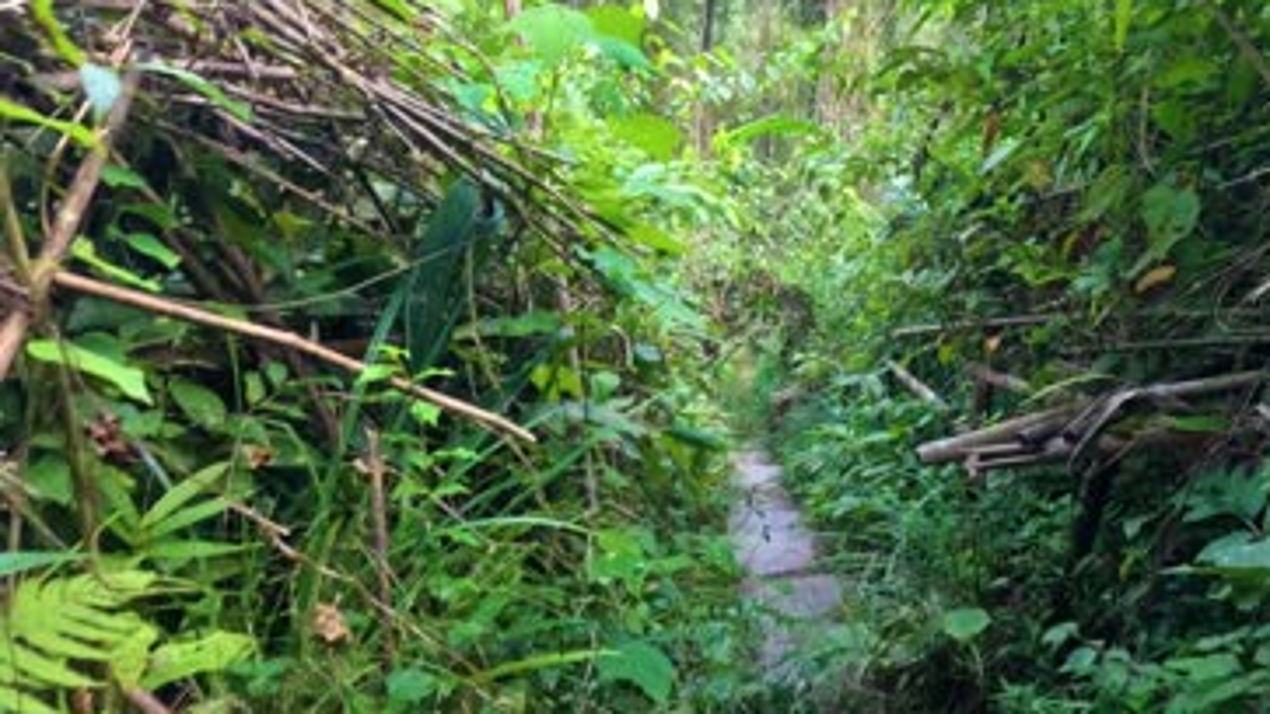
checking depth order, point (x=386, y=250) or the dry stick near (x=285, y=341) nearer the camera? dry stick near (x=285, y=341)
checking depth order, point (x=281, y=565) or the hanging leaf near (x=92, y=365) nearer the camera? hanging leaf near (x=92, y=365)
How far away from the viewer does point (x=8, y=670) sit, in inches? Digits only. 59.8
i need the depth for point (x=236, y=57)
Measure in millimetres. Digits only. 2090
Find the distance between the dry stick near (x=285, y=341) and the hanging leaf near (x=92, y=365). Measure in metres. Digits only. 0.248
